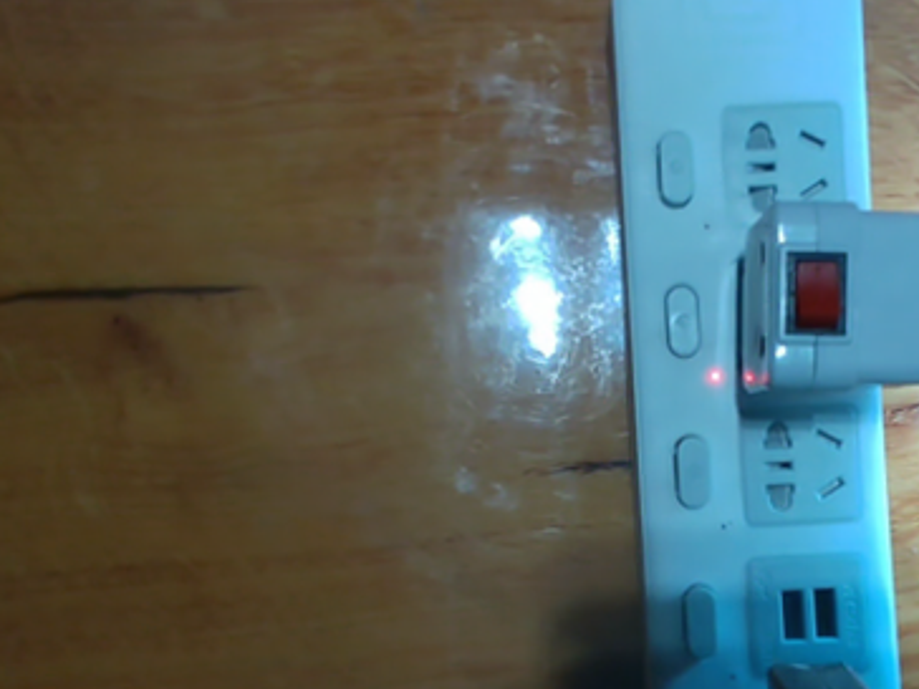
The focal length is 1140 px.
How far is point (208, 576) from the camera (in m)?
0.345
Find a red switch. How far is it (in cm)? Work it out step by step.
Pixel: (816, 273)
Opposite edges: (819, 258), (819, 331)
Size in pixels = 331 - 258 = 73 px
Physical size: about 1.6 cm
Depth = focal length * physical size / size in pixels = 1140 * 1.6 / 73 = 25.0 cm
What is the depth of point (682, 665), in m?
0.318
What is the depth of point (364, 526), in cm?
34.6
